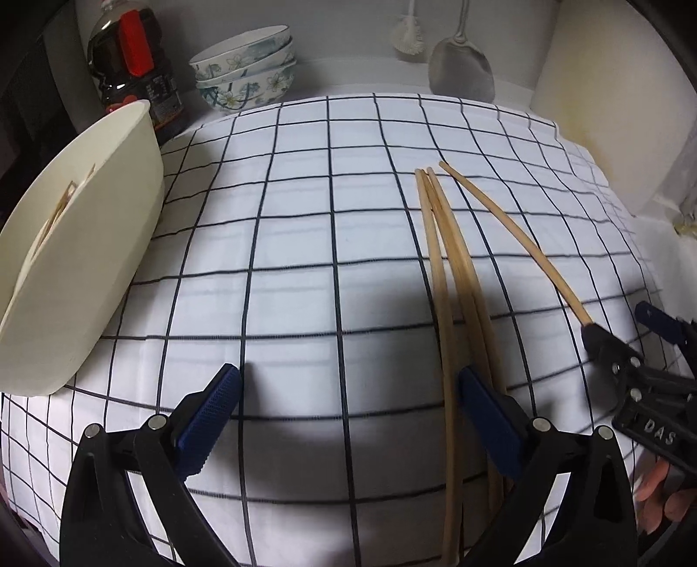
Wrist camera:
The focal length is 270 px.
### Is the checked cloth located at x=304, y=217 less than 8 cm from the camera?
no

### Report the depth value at the surface at x=273, y=201. (Unit: centimeters)
16.6 cm

### how far is it the checked cloth located at x=304, y=217 to the single chopstick located at x=518, y=233
(Unit: centimeters)
14.4 cm

### Using depth, how far is the surface at x=273, y=201 from the surface at x=353, y=214? (Unit: centimeters)
5.4 cm

### Which is farther out, the surface at x=398, y=240 or the surface at x=482, y=436?
the surface at x=398, y=240

### is the camera less than 8.9 cm away from the single chopstick located at x=518, y=233
no

### I need to know: is the surface at x=185, y=252 over 24 cm from the camera?
no

### Estimate the camera's range to the surface at x=353, y=214. (Unit: centimeters)
16.0 cm

